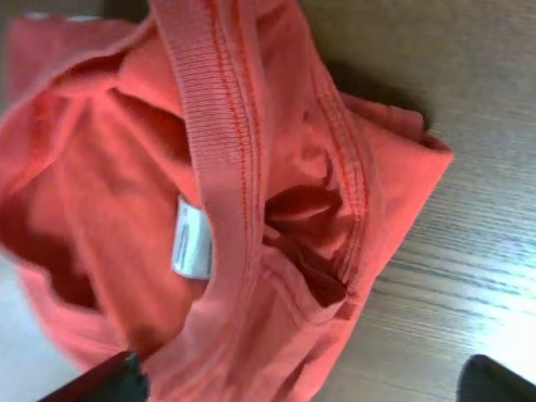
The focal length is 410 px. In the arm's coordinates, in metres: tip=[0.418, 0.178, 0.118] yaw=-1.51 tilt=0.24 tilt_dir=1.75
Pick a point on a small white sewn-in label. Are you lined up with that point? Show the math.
Small white sewn-in label: at (192, 256)
Spot straight below the gripper: (347, 235)
Offset right in the image ≈ -0.060 m
Offset up in the image ≈ -0.010 m
Image right, in the arm's axes = (cos(yaw), sin(yaw)) = (cos(-1.51), sin(-1.51)) = (0.061, -0.998)
Image up, in the arm's axes = (-sin(yaw), cos(yaw)) = (0.998, 0.061)
Move = offset right × image right + offset up × image up = -0.060 × (0.061, -0.998) + (-0.010) × (0.998, 0.061) = (-0.014, 0.059) m
Goal = tip + move = (0.418, 0.178) + (-0.014, 0.059) = (0.404, 0.237) m
Length of the move = √((-0.014)² + 0.059²) = 0.061 m
Lined up (within 0.02 m)? 0.061 ≥ 0.02, so no
